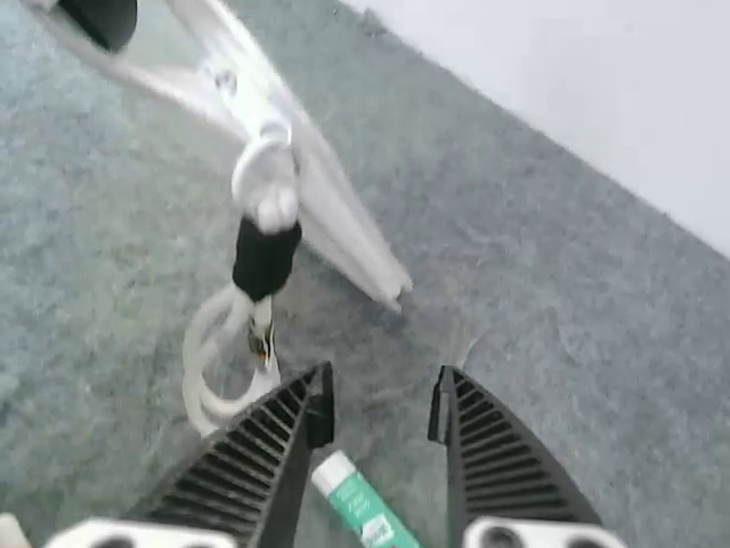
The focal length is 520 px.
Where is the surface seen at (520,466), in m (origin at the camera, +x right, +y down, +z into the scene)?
(0.028, 0.034, 0.090)

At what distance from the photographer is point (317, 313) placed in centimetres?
30.1

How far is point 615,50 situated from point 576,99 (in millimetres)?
44

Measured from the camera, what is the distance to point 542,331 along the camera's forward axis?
0.32 meters

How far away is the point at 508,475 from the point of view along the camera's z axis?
0.288ft

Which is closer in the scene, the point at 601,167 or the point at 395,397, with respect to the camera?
the point at 395,397

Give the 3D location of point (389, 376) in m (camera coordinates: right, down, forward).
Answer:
(0.017, 0.058, 0.286)

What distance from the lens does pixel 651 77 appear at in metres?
0.35

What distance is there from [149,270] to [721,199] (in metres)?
0.38

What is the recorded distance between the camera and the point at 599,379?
30.5 centimetres

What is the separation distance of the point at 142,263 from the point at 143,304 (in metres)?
0.03

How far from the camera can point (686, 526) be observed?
0.876 feet

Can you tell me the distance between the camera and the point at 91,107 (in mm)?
356

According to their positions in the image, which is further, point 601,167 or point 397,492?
point 601,167

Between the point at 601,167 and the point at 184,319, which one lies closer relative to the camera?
the point at 184,319

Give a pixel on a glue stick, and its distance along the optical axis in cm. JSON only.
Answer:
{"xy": [355, 507], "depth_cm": 24.4}

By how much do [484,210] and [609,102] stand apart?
123mm

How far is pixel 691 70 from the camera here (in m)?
0.33
